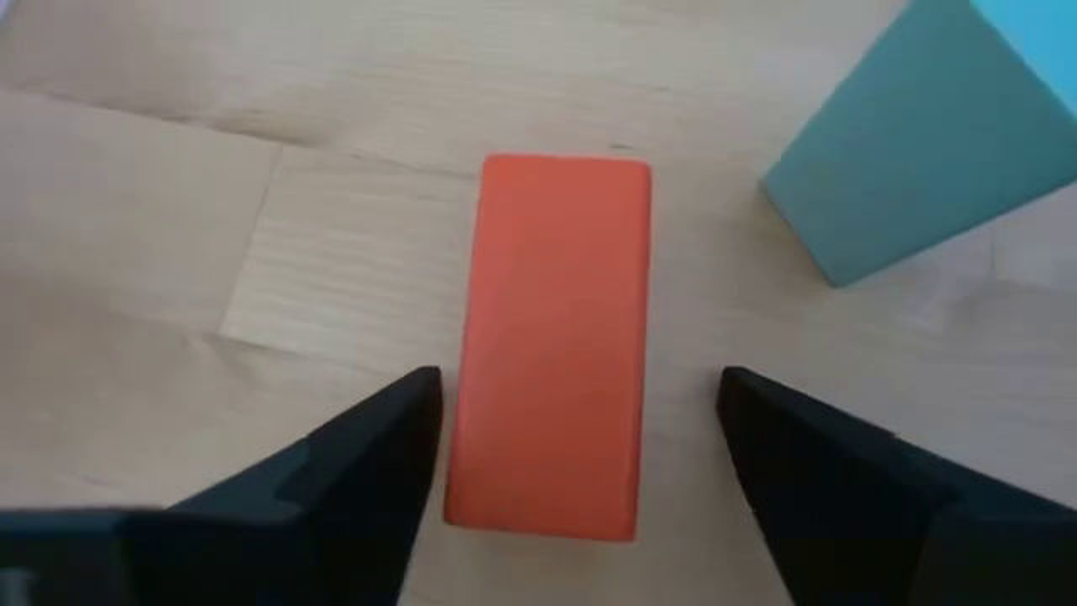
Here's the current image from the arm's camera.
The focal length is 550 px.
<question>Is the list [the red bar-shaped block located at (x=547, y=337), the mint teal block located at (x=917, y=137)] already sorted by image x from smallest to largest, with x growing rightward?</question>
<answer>yes</answer>
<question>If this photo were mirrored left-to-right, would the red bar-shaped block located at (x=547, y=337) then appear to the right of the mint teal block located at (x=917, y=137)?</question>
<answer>yes</answer>
